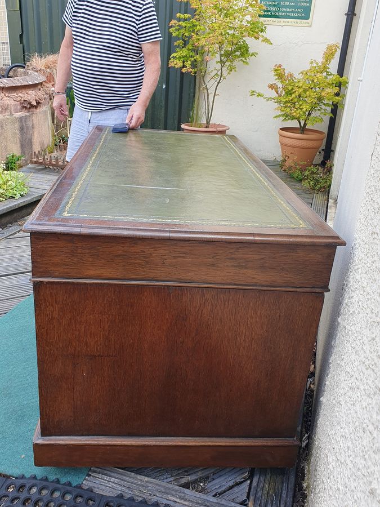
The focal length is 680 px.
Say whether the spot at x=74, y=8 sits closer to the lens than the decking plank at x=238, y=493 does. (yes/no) no
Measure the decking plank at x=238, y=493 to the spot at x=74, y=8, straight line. 2.46 meters
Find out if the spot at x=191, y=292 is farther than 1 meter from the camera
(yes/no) yes
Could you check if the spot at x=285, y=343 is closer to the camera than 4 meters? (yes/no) yes
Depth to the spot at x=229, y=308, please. 2.15 meters
